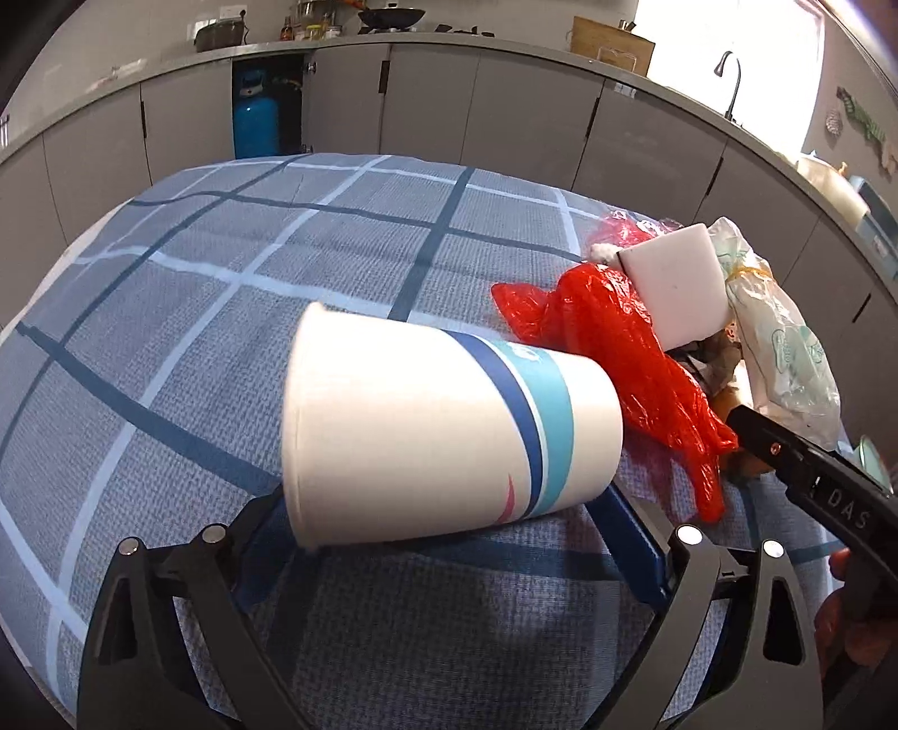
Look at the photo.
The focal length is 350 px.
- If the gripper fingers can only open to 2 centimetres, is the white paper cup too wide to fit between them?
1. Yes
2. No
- 1. Yes
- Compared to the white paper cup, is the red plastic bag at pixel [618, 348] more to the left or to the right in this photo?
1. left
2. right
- 2. right
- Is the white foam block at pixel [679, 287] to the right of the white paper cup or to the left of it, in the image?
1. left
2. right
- 2. right
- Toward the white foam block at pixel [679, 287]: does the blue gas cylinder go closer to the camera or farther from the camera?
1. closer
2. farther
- 1. closer
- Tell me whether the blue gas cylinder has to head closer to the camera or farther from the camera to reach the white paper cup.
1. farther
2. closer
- 2. closer
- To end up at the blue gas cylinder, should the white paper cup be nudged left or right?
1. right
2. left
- 2. left
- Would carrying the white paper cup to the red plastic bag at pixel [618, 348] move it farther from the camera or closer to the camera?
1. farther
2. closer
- 1. farther
